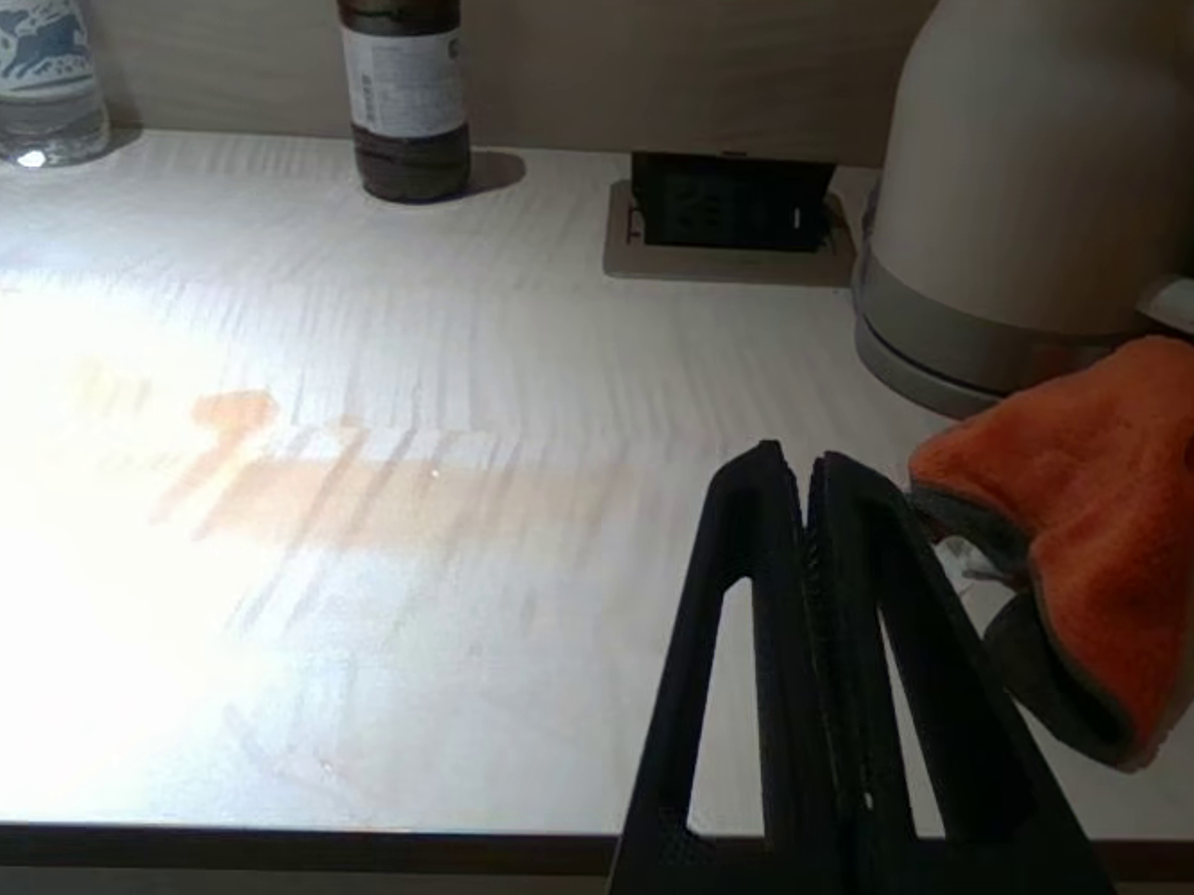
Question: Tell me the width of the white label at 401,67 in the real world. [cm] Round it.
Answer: About 6 cm.

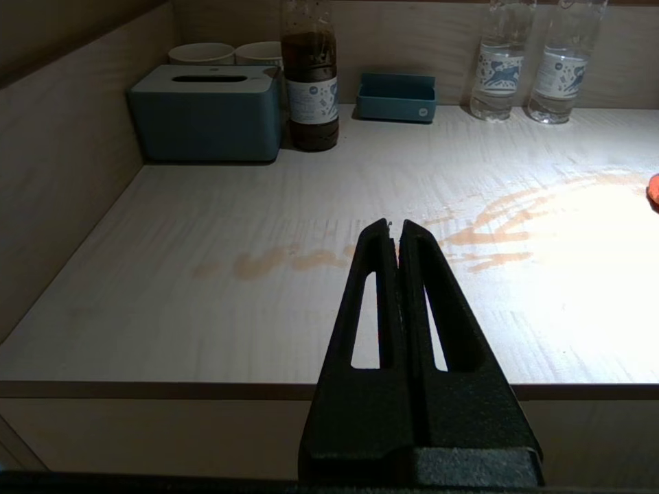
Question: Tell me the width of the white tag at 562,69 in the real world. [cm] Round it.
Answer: About 6 cm.

